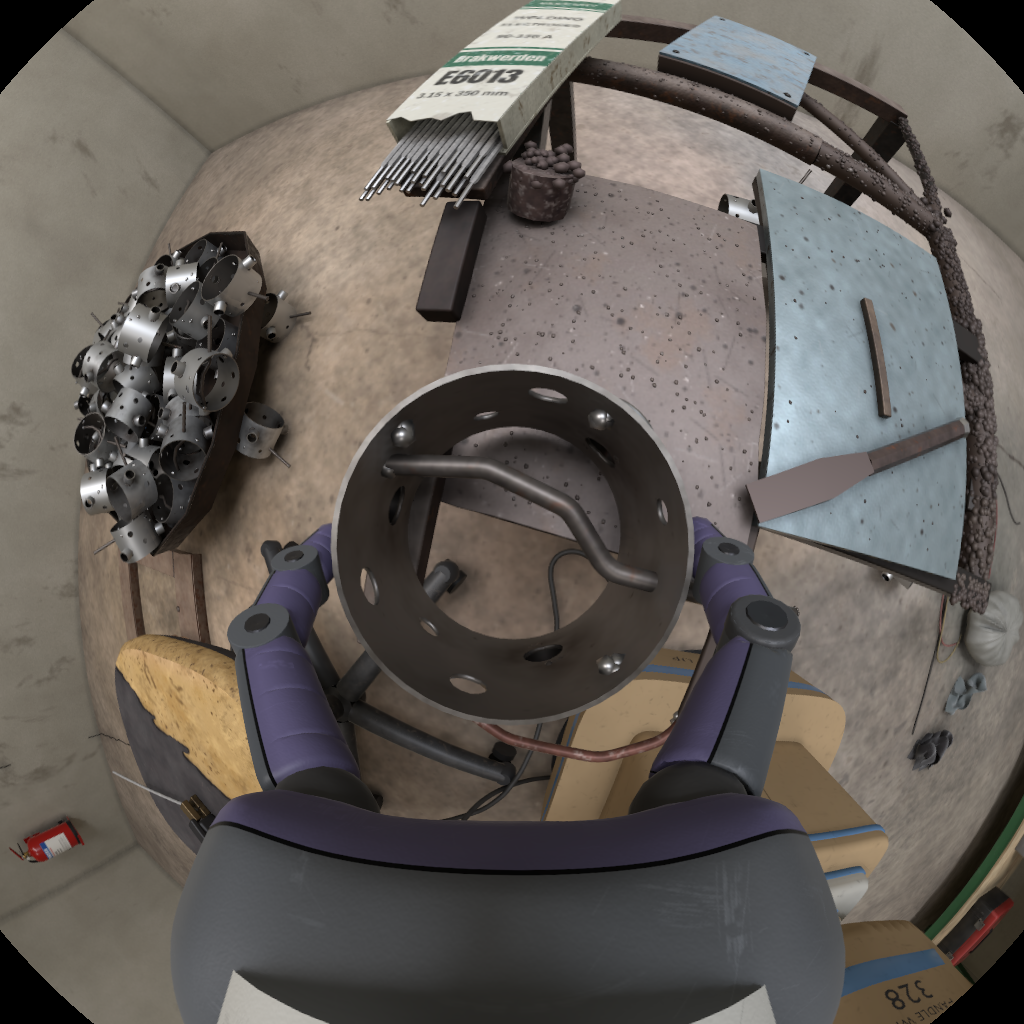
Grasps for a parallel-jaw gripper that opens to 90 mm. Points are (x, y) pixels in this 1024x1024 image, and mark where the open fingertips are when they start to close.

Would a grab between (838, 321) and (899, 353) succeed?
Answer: Yes

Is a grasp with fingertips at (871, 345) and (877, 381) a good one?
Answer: No

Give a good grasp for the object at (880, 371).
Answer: [[858, 352], [889, 362]]

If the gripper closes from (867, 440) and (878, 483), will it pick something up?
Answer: Yes

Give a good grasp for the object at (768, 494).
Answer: [[870, 430], [886, 487]]

